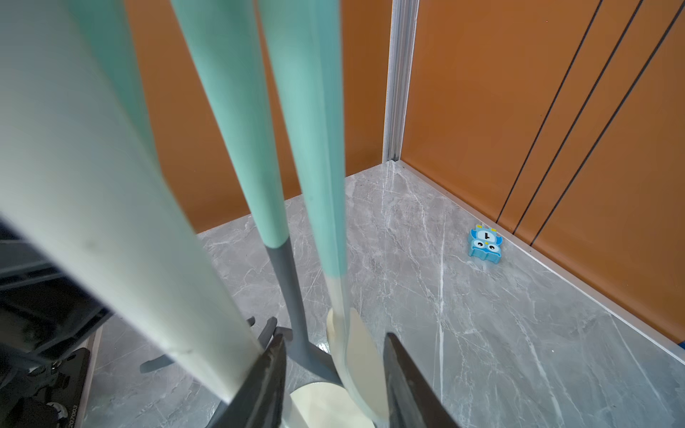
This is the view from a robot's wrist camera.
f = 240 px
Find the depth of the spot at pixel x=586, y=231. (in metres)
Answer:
0.392
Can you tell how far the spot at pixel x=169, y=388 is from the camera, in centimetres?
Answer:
32.2
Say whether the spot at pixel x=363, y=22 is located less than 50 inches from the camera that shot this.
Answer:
Yes.
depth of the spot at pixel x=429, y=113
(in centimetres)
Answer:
59.2
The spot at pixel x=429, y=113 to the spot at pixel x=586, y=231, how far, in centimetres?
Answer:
36.9
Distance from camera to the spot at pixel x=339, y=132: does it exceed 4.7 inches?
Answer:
No.
